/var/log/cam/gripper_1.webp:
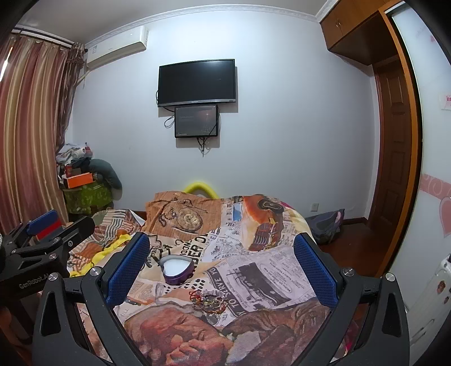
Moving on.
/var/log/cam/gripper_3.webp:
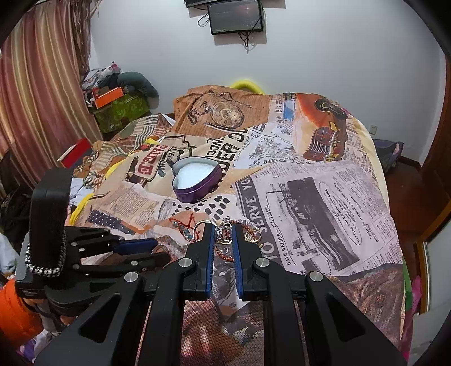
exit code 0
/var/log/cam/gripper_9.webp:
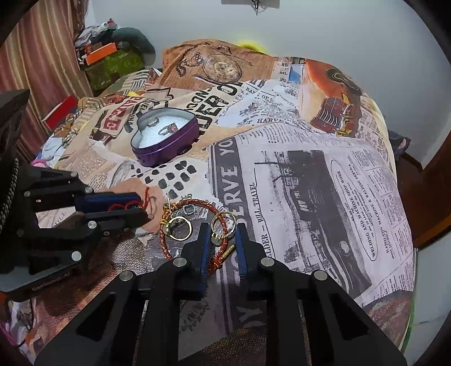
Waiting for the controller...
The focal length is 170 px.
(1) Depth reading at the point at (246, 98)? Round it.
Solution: about 1 ft
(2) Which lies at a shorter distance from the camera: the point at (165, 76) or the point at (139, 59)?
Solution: the point at (165, 76)
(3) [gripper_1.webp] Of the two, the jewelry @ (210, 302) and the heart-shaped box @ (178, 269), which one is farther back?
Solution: the heart-shaped box
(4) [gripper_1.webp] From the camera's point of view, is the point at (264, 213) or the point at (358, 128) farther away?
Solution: the point at (358, 128)
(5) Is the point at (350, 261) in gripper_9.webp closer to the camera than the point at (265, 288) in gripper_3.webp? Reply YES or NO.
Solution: NO
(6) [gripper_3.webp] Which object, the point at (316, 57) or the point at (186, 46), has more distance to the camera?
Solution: the point at (186, 46)
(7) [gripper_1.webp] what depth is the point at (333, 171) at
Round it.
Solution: about 5 ft
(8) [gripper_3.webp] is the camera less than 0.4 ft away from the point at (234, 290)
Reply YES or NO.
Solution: NO
